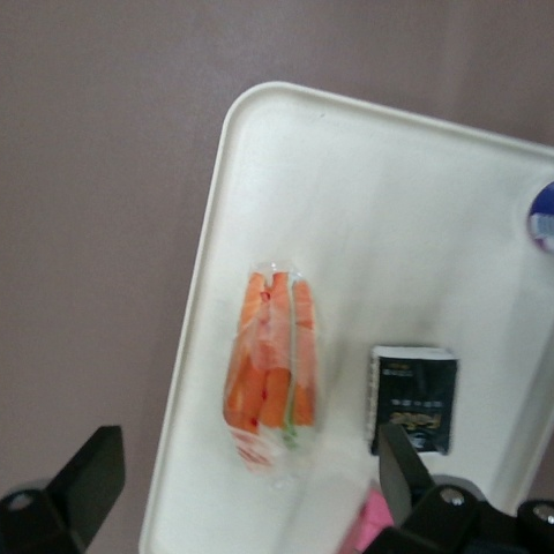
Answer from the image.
Q1. Please report the distance between the fingertips and the tray at pixel <397, 208>.
a. 18.8 cm
b. 38.4 cm
A1. a

